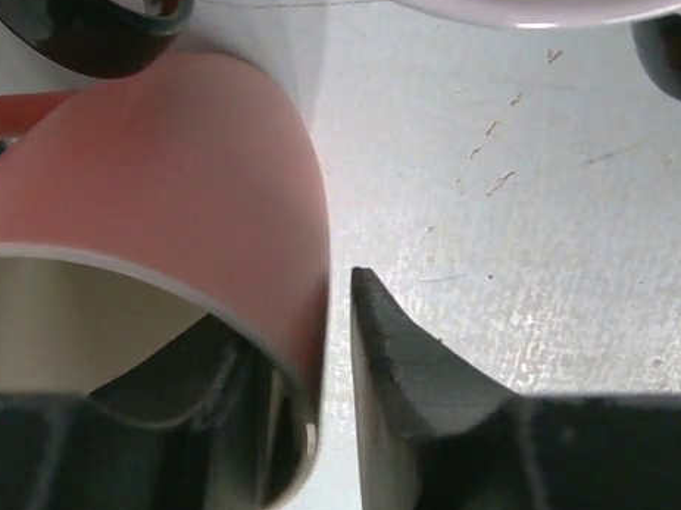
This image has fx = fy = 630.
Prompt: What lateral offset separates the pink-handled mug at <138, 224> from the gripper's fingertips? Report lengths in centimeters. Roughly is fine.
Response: 3 centimeters to the left.

